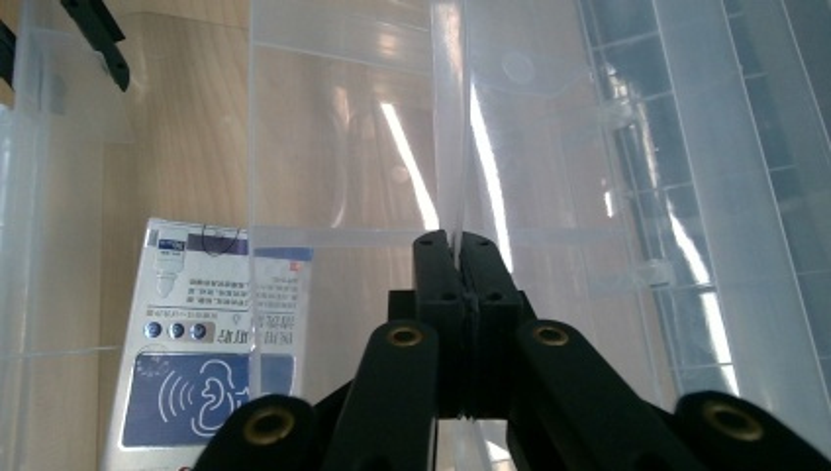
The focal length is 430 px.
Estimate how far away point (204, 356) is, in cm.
21.6
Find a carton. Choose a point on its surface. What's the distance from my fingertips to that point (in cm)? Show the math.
Where the fingertips would meet: at (448, 260), depth: about 11.2 cm
Carton: at (198, 362), depth: about 21.5 cm
Forward = object depth - fingertip depth = 21.5 - 11.2 = 10.3 cm
Right of the fingertips: about -11.8 cm
Down from the fingertips: about 5.8 cm
Total distance = sqrt(forward^2 + right^2 + down^2) = sqrt(10.3^2 + (-11.8)^2 + 5.8^2) = 16.7 cm
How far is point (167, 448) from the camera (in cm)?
20.2
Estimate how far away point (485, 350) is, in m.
0.078
